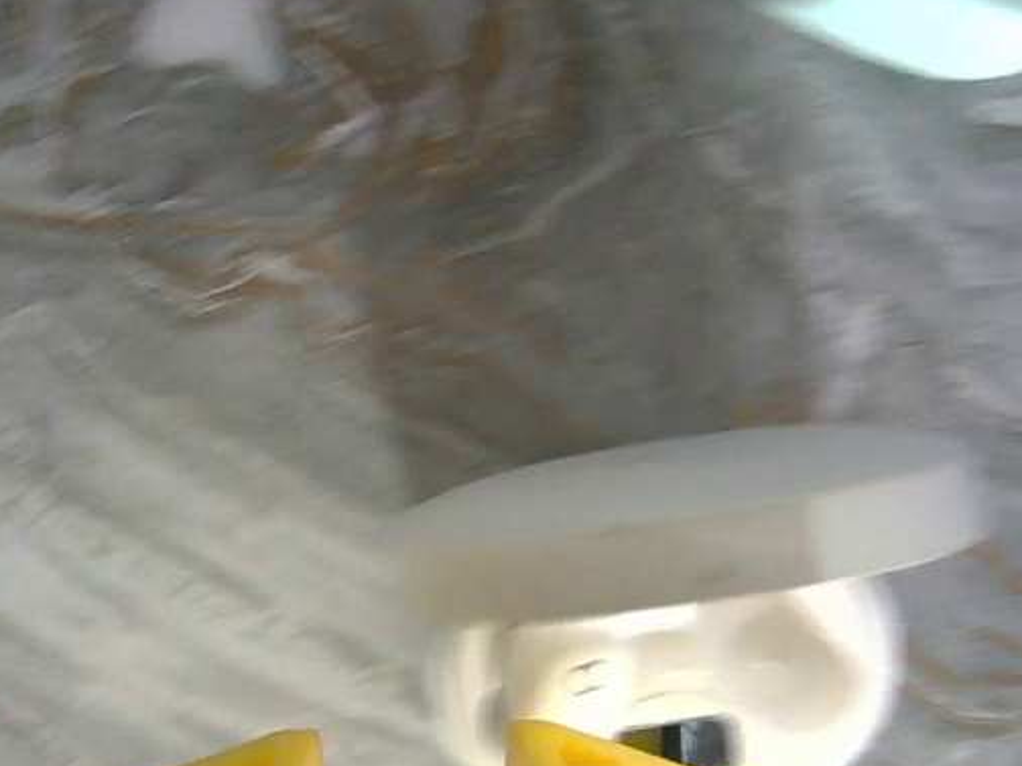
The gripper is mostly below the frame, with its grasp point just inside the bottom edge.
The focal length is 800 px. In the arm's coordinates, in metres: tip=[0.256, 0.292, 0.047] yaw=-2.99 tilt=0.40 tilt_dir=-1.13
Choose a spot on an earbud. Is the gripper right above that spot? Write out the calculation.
Earbud: at (212, 21)
Going straight down, the gripper lands at: (438, 678)
Gap right in the picture ≈ -0.031 m
Gap up in the picture ≈ 0.100 m
Picture right, in the arm's axes = (cos(yaw), sin(yaw)) = (cos(-2.99), sin(-2.99)) = (-0.989, -0.151)
Picture up, in the arm's axes = (-sin(yaw), cos(yaw)) = (0.151, -0.989)
Move = gap right · picture right + gap up · picture up = -0.031 · (-0.989, -0.151) + 0.100 · (0.151, -0.989) = (0.046, -0.094) m
New position = tip + move = (0.256, 0.292) + (0.046, -0.094) = (0.302, 0.198) m
Length of the move = √(0.046² + (-0.094)²) = 0.105 m
Lined up (within 0.02 m)? 0.105 ≥ 0.02, so no
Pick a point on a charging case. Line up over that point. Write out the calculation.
Charging case: at (669, 677)
Going straight down, the gripper lands at: (438, 678)
Gap right in the picture ≈ 0.032 m
Gap up in the picture ≈ 0.005 m
Picture right, in the arm's axes = (cos(yaw), sin(yaw)) = (cos(-2.99), sin(-2.99)) = (-0.989, -0.151)
Picture up, in the arm's axes = (-sin(yaw), cos(yaw)) = (0.151, -0.989)
Move = gap right · picture right + gap up · picture up = 0.032 · (-0.989, -0.151) + 0.005 · (0.151, -0.989) = (-0.031, -0.010) m
New position = tip + move = (0.256, 0.292) + (-0.031, -0.010) = (0.225, 0.282) m
Length of the move = √((-0.031)² + (-0.010)²) = 0.033 m
Lined up before moving (within 0.02 m)? 0.033 ≥ 0.02, so no
